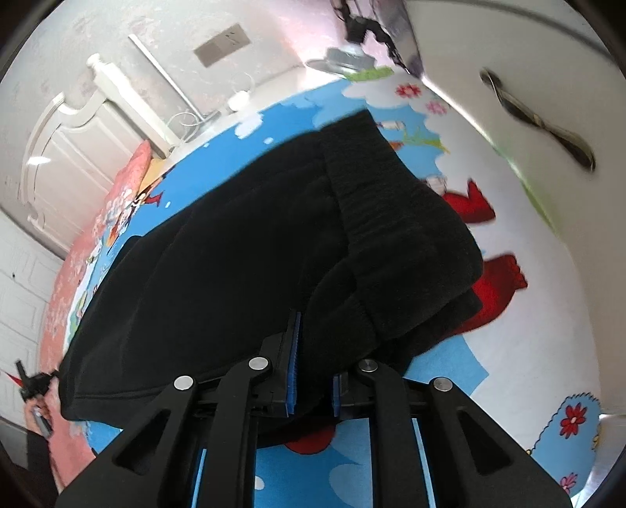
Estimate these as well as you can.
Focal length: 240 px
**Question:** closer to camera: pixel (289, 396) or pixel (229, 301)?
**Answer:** It looks like pixel (289, 396) is nearer.

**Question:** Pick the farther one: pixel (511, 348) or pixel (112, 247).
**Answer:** Looks like pixel (112, 247).

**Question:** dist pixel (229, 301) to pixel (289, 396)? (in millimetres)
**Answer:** About 115mm.

